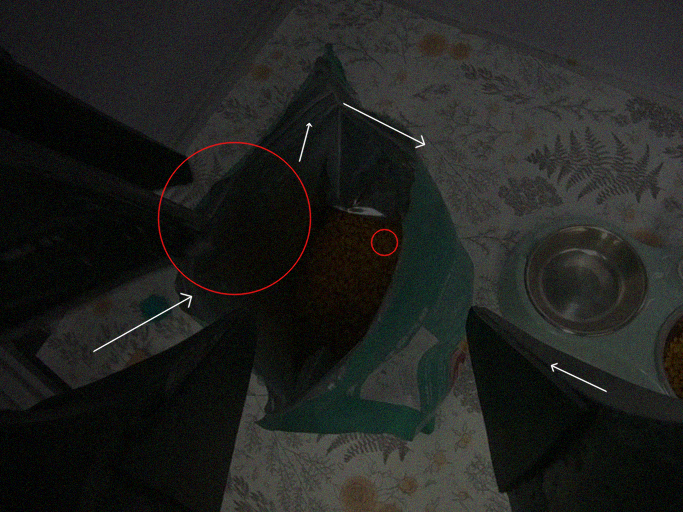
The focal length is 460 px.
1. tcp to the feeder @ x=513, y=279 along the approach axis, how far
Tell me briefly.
0.223 m in the pointing direction.
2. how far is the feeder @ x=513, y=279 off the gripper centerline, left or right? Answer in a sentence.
My estimate is 0.162 m to the right.
